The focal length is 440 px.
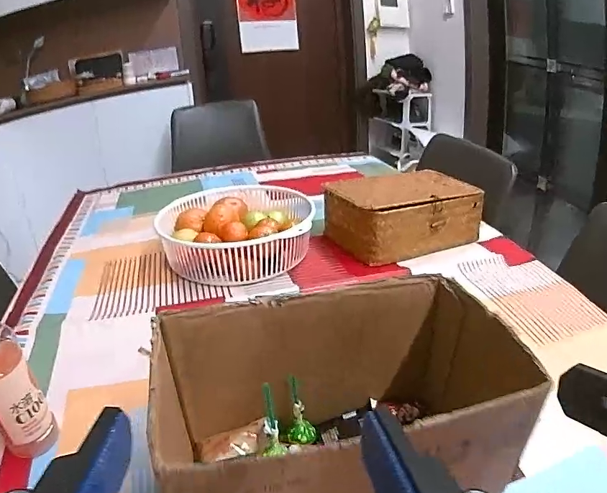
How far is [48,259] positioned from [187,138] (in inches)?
41.77

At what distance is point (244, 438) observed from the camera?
1.047ft

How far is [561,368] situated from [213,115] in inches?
63.03

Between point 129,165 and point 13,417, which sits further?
point 129,165

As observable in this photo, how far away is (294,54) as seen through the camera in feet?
7.813

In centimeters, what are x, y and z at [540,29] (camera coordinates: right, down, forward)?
(99.4, -91.6, 148.0)

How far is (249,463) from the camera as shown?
182 mm

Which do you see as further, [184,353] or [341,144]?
[341,144]

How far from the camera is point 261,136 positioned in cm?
178.3

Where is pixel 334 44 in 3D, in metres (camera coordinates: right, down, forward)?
(0.211, -1.195, 2.419)

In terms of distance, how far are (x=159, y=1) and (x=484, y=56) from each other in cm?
156.4

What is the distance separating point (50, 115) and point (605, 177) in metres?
2.264

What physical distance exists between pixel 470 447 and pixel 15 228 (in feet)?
6.470

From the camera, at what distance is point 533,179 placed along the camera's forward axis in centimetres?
176.4

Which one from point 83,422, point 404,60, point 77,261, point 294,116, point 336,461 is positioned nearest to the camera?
point 336,461

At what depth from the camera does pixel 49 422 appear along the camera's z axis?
0.353 m

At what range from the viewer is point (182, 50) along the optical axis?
79.11 inches

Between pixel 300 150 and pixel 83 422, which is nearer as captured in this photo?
pixel 83 422

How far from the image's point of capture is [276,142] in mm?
2574

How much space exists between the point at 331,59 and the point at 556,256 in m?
1.629

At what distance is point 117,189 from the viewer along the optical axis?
113.7cm

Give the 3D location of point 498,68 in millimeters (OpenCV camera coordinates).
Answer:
(912, -834, 1790)

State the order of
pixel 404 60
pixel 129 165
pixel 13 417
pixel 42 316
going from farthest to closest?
1. pixel 404 60
2. pixel 129 165
3. pixel 42 316
4. pixel 13 417
